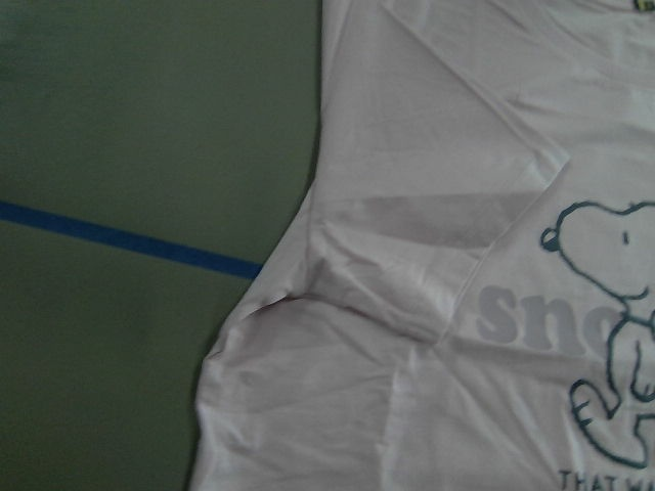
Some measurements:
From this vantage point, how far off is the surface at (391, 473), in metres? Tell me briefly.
I'd estimate 0.257 m.

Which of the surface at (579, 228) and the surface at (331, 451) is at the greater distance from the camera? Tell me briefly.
The surface at (579, 228).

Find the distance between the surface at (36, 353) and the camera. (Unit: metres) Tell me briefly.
The surface at (36, 353) sits about 0.253 m away.

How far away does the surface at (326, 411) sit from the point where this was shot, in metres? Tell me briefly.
About 0.261 m.

